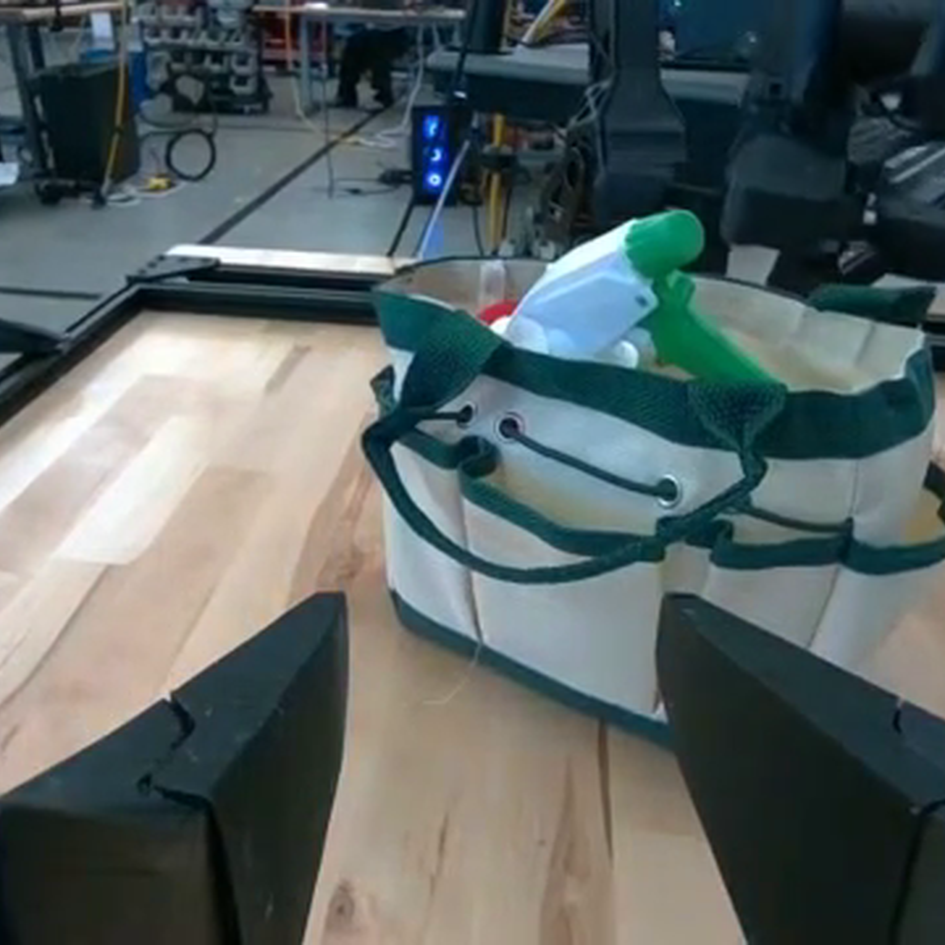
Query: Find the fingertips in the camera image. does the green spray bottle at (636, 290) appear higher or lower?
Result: In the camera image, the green spray bottle at (636, 290) appears higher than the fingertips.
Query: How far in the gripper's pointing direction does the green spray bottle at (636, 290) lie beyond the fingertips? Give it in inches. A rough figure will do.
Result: Roughly 6 inches ahead of the tips.
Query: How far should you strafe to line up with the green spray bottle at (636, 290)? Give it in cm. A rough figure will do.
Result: I'd say 5 centimeters right.
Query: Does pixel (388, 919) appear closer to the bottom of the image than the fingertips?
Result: Yes.
